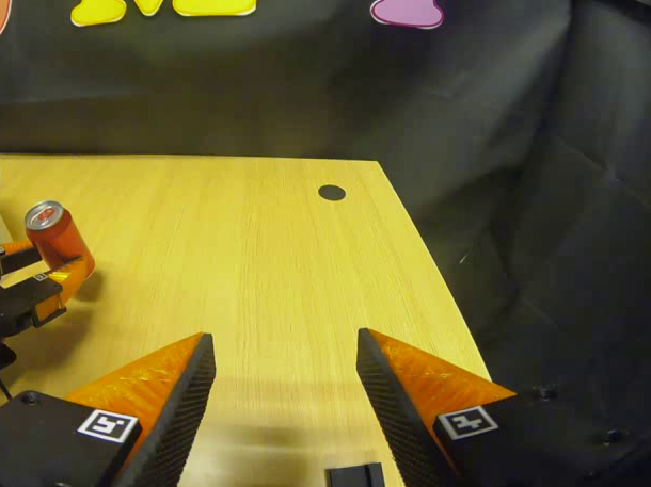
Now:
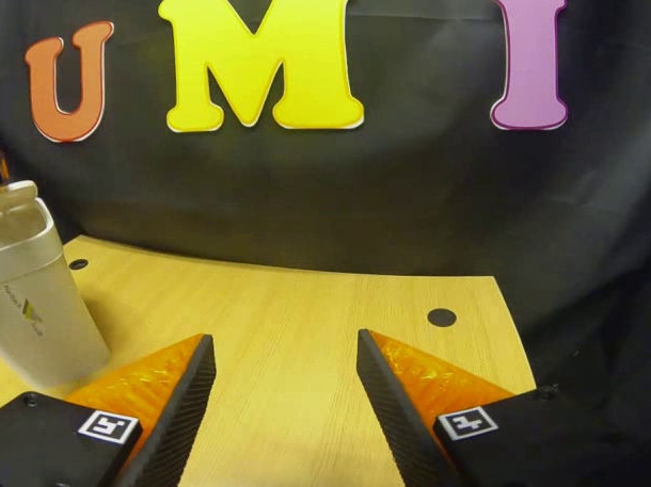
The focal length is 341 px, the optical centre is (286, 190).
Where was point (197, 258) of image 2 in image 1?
[95, 156]
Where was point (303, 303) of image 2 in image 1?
[199, 183]
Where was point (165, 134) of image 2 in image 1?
[68, 30]
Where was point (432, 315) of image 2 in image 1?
[323, 191]
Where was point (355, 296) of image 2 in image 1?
[249, 177]
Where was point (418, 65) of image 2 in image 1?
out of view
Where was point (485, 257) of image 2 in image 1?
[367, 138]
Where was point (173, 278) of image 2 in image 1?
[74, 176]
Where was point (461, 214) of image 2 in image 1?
[342, 97]
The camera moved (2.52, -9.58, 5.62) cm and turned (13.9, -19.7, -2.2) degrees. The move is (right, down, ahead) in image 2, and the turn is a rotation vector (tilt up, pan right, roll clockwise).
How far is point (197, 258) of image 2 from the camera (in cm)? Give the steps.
Same point in image 1: (95, 156)
Lens distortion: too large to triangulate
Estimated depth ≈ 77.1 cm
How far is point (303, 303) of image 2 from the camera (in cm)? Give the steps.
Same point in image 1: (199, 183)
Lens distortion: too large to triangulate
Estimated depth ≈ 60.6 cm
